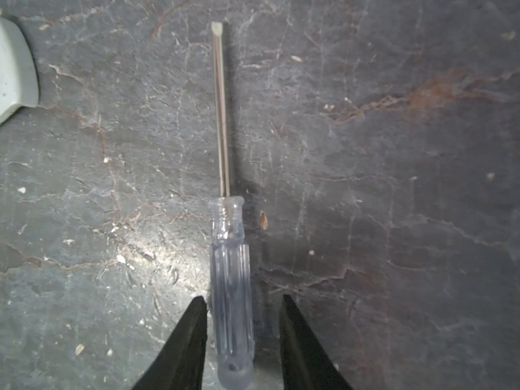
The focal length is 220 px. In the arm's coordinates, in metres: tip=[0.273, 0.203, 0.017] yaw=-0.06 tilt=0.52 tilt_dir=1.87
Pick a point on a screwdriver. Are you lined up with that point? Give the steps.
Screwdriver: at (230, 270)
Going straight down, the gripper lands at: (240, 312)
Gap right in the picture ≈ -0.004 m
Gap up in the picture ≈ 0.017 m
Picture right, in the arm's axes = (cos(yaw), sin(yaw)) = (cos(-0.06), sin(-0.06)) = (0.998, -0.060)
Picture up, in the arm's axes = (-sin(yaw), cos(yaw)) = (0.060, 0.998)
Move = gap right × picture right + gap up × picture up = -0.004 × (0.998, -0.060) + 0.017 × (0.060, 0.998) = (-0.003, 0.017) m
Target = tip + move = (0.273, 0.203) + (-0.003, 0.017) = (0.270, 0.220) m
Length of the move = √((-0.003)² + 0.017²) = 0.017 m
Lined up (within 0.02 m)? 0.017 < 0.02, so yes
